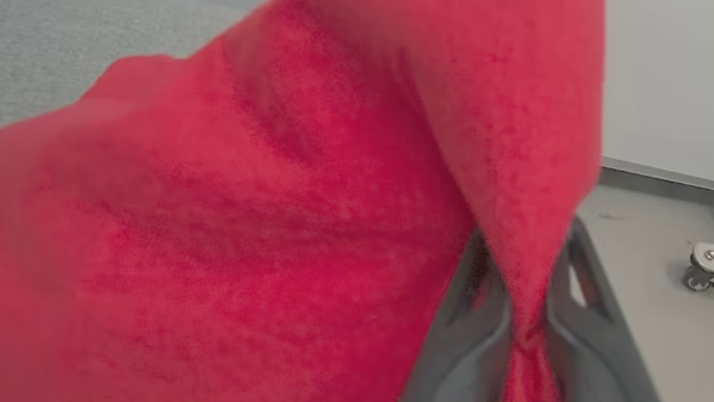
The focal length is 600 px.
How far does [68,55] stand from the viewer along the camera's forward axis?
331mm

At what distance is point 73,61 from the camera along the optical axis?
1.079 ft

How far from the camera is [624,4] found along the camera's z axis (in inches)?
22.81

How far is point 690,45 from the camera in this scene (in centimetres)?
60.5
